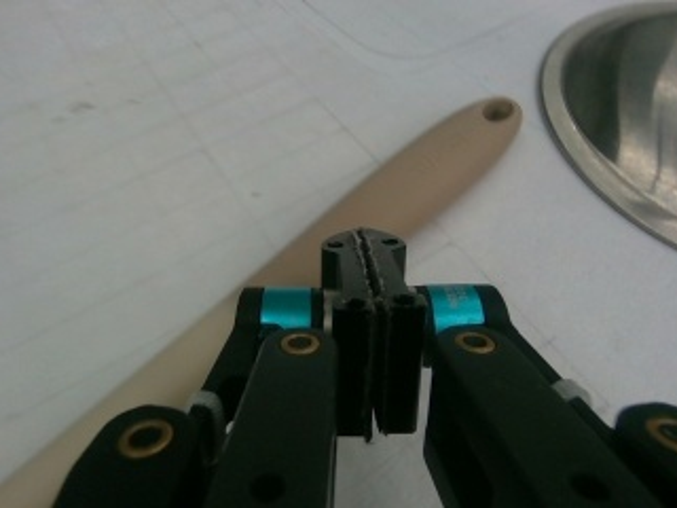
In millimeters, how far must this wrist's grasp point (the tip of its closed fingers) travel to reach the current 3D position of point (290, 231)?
37

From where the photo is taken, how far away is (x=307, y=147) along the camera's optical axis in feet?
0.53

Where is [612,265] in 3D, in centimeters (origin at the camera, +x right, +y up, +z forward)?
(8.0, -0.3, 13.9)

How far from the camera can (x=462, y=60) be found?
7.45 inches

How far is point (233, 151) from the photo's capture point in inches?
6.29

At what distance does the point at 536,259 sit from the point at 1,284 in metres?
0.16

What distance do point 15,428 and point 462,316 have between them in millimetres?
110

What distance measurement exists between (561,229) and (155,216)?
5.01 inches

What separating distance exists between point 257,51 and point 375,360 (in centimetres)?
15.8

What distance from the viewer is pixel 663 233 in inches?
5.66

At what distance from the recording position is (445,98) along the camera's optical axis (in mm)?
177

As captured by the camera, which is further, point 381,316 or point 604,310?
point 604,310

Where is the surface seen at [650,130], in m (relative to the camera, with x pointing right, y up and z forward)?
(0.106, 0.042, 0.163)

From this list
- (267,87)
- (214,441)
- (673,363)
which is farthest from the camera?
(267,87)

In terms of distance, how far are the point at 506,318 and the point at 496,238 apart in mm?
70

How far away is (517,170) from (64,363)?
0.493ft

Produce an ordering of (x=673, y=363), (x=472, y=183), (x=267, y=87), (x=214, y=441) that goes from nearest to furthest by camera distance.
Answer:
(x=214, y=441) → (x=673, y=363) → (x=472, y=183) → (x=267, y=87)

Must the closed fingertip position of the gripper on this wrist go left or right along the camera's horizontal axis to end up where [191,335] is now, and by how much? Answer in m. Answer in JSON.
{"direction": "left", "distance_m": 0.035}

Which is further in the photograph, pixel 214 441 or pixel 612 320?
pixel 612 320

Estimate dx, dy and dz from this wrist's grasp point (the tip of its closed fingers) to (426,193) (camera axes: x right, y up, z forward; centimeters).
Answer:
(2.4, 2.4, 2.7)

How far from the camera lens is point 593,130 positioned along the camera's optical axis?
0.538 ft

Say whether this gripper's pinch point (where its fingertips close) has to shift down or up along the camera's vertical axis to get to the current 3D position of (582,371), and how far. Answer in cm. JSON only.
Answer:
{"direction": "down", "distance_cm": 2.4}

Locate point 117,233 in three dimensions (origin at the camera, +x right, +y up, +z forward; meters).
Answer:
(-0.069, 0.006, 0.140)

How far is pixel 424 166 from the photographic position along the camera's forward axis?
0.14m

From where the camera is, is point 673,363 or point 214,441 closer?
point 214,441

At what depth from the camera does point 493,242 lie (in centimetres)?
14.2

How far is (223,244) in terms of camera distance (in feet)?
0.46
